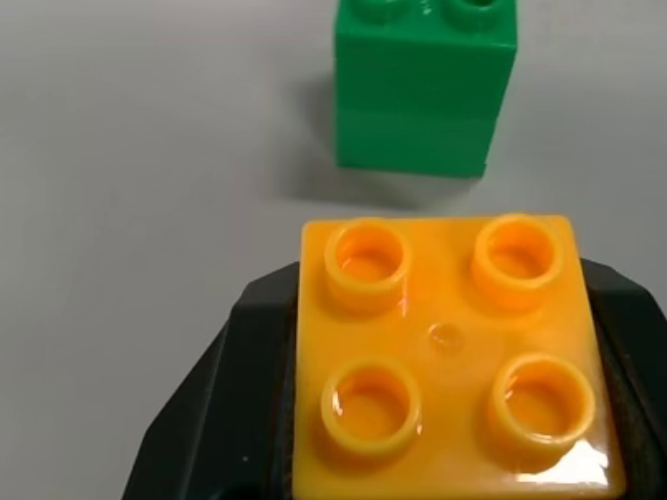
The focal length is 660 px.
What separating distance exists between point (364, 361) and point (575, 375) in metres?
0.022

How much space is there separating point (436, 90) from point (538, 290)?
58 mm

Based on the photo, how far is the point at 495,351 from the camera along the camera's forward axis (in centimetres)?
7.2

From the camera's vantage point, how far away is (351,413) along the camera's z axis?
0.070m

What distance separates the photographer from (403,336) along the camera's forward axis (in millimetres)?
74

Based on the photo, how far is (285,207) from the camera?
13.3 centimetres

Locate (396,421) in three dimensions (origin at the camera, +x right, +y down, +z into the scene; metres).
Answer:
(0.007, 0.018, 0.070)

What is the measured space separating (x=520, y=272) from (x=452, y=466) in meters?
0.026

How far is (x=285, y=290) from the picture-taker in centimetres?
8.4

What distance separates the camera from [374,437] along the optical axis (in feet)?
0.226

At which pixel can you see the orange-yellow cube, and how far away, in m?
(451, 376), 0.071 m

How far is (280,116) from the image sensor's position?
0.144 meters

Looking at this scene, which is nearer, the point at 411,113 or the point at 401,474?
the point at 401,474

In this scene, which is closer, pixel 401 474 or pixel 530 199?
pixel 401 474

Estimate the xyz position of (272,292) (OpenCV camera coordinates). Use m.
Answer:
(-0.008, 0.005, 0.084)

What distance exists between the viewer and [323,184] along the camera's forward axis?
0.445 feet

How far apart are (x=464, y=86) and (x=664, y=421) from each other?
73 millimetres

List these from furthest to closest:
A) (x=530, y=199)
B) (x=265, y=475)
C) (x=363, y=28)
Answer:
(x=530, y=199) → (x=363, y=28) → (x=265, y=475)
